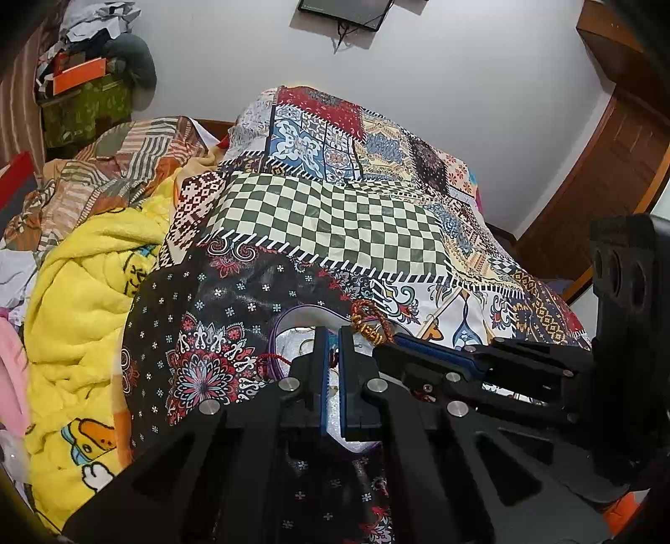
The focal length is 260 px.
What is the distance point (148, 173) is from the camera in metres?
0.542

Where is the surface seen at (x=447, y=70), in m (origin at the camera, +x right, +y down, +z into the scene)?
(0.622, -1.118, 1.017)

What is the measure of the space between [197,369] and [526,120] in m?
2.087

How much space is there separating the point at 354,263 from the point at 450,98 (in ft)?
4.924

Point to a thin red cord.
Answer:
[274, 357]

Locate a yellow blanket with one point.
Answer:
(84, 293)

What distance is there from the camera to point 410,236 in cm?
27.6

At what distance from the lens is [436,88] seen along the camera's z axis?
3.668ft

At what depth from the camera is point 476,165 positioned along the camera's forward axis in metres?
1.529

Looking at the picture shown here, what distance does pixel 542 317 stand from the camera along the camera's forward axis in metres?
0.302

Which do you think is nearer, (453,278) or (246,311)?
(246,311)

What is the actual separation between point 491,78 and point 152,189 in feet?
5.826

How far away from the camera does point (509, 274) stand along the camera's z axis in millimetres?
385

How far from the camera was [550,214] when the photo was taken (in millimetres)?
1581

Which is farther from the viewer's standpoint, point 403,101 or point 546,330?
point 403,101

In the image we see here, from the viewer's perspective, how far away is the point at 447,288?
0.837 ft

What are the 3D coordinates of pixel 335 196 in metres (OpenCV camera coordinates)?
(0.000, -0.086, 0.297)

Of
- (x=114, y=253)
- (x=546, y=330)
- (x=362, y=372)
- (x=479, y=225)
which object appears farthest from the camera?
(x=479, y=225)

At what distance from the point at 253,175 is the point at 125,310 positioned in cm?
21.0
